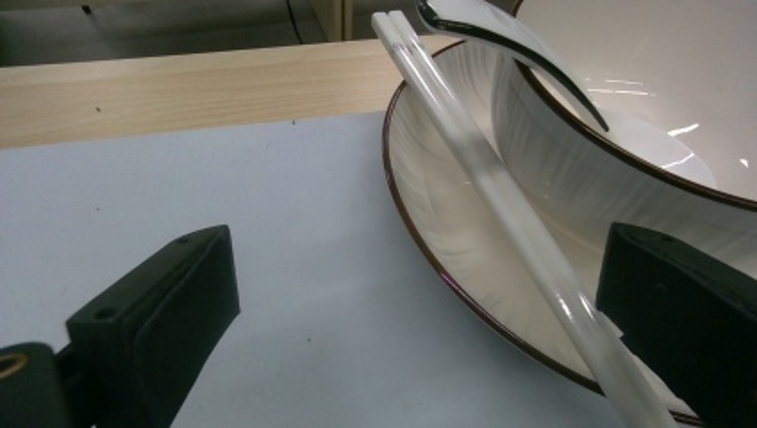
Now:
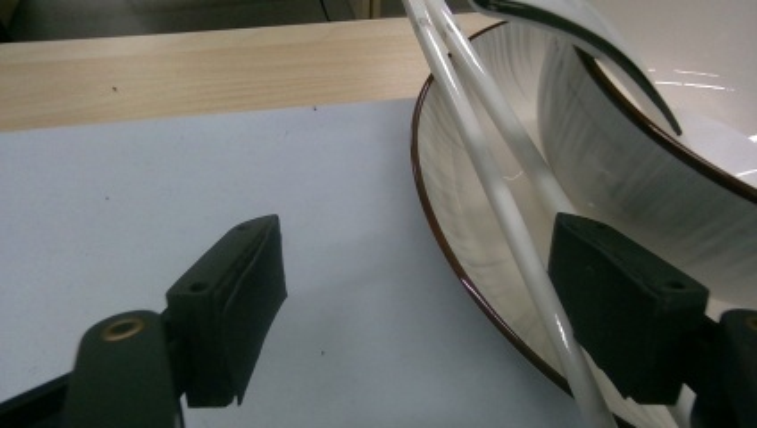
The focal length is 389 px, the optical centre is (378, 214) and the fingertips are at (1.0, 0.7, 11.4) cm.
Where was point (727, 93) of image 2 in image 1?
[650, 98]
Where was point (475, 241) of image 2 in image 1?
[446, 234]
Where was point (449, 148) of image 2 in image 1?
[417, 152]
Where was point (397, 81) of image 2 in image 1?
[368, 96]
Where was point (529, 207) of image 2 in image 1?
[497, 200]
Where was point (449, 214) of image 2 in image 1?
[419, 210]
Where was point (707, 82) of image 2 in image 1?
[633, 89]
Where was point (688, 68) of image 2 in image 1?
[616, 78]
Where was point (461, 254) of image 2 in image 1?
[433, 244]
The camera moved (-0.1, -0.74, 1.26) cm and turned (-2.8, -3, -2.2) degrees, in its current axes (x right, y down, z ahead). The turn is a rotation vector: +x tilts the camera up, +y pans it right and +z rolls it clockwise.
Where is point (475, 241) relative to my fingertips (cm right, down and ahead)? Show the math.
Match in image 1: (446, 234)
Lens distortion: small
Corrected for the turn = (446, 234) rotated by (2.8, 3, 2.2) degrees = (467, 218)
Disparity in y = 218 - 241 = -23 px
Pixels from centre = 218 - 214 = 4 px
Depth = (focal length * move down - pixels from centre * move ahead) / disparity = (389 * (-0.74) - 4 * 1.26) / (-23) = (-287.86 - 5.04) / (-23) = -292.9 / (-23) = 12.7 cm
Right of the camera = (x - centre x) * depth / focal length = (475 - 378) * 12.7 / 389 = 3.2 cm
Down from the camera = (y - centre y) * depth / focal length = (241 - 214) * 12.7 / 389 = 0.9 cm
Offset = (right, down, depth) - fingertips = (3.2, 0.9, 12.7) - (1.0, 0.7, 11.4) = (2.2, 0.2, 1.3) cm
Would the fingertips close on that exact spot? maybe
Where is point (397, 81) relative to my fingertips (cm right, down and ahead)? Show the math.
Match in image 1: (368, 96)
Lens distortion: small
Corrected for the turn = (368, 96) rotated by (2.8, 3, 2.2) degrees = (393, 75)
Disparity in y = 75 - 81 = -6 px, too small to triangulate
Estimated depth ≈ 22.4 cm
Right of the camera = (x - centre x) * depth / focal length = (397 - 378) * 22.4 / 389 = 1.1 cm
Down from the camera = (y - centre y) * depth / focal length = (81 - 214) * 22.4 / 389 = -7.7 cm
Offset = (right, down, depth) - fingertips = (1.1, -7.7, 22.4) - (1.0, 0.7, 11.4) = (0.1, -8.4, 11.0) cm
Would the fingertips close on that exact spot? no
